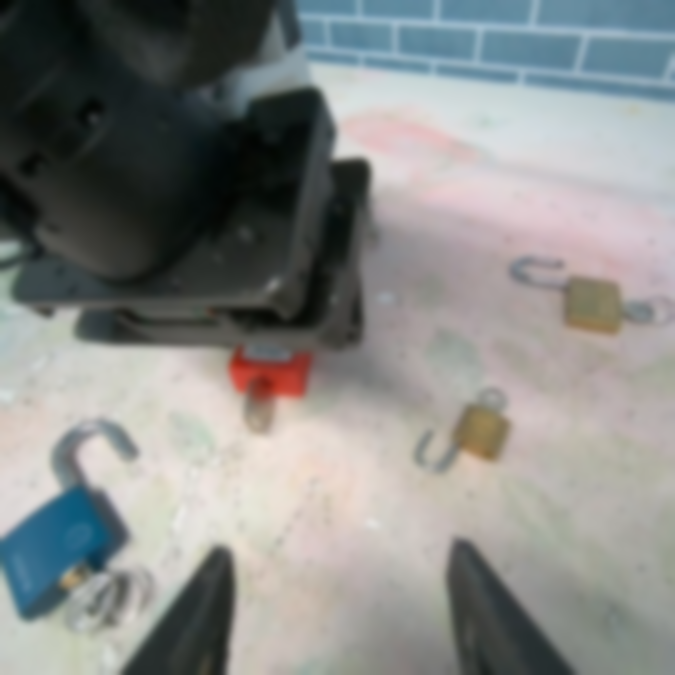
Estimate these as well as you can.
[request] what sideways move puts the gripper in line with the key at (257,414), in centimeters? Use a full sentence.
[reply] Laterally, the key at (257,414) lies away from the gripper tips by 3.8 centimeters to the left.
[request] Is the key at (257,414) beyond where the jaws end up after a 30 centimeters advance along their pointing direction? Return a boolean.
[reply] False
